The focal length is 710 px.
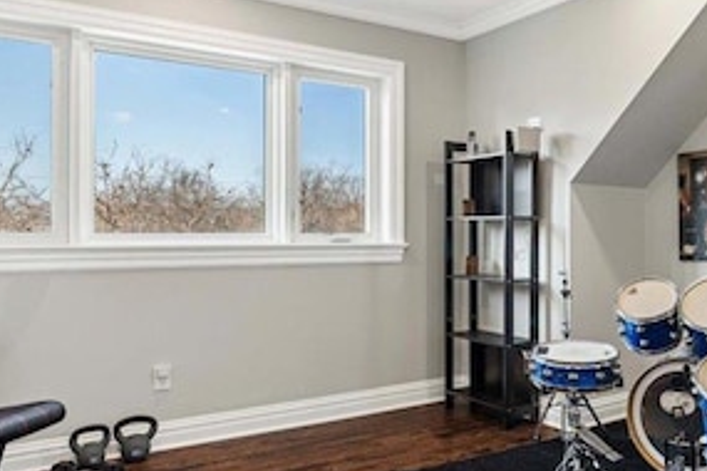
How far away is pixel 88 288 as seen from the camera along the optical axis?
4048 millimetres

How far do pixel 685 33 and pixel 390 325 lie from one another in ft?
8.58

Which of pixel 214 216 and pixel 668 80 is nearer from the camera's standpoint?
pixel 668 80

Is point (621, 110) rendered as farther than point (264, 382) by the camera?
No

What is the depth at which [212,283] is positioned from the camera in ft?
14.2

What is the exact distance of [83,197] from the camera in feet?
13.4

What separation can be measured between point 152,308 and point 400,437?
1.54m

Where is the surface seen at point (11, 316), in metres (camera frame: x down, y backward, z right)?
(0.38, -3.88, -1.59)

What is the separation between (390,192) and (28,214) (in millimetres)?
2020

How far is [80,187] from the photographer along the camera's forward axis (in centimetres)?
407

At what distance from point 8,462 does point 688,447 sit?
127 inches

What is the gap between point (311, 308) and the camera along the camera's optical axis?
456 cm

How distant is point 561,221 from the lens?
13.8ft

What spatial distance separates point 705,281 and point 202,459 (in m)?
2.71

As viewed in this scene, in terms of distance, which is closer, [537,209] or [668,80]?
[668,80]

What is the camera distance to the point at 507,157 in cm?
422

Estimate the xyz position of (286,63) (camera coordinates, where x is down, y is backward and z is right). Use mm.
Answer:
(-1072, -4543, -373)

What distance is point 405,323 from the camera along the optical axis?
4832mm

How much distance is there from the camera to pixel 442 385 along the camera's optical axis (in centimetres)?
492

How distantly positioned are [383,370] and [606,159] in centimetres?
200

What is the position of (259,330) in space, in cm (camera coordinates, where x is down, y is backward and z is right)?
(56, -443, -51)
